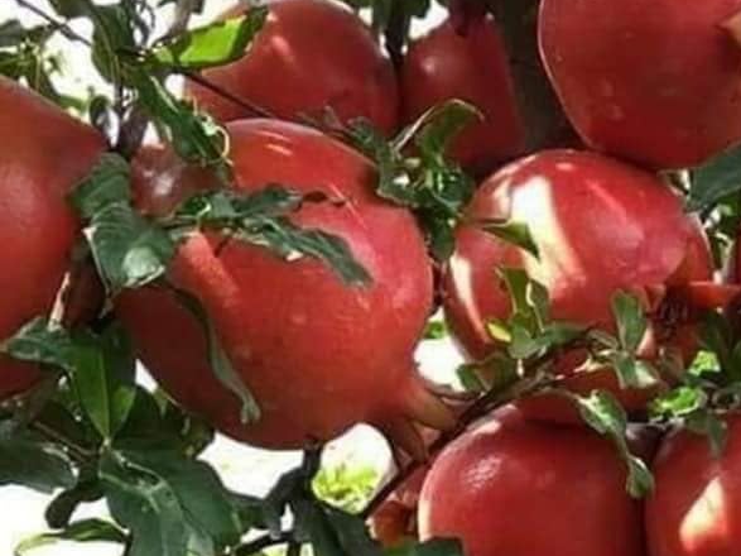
Can you tell whether the red pomegranate seen at (290, 302) is broader than 5.5 in? (Y/N) Answer: N
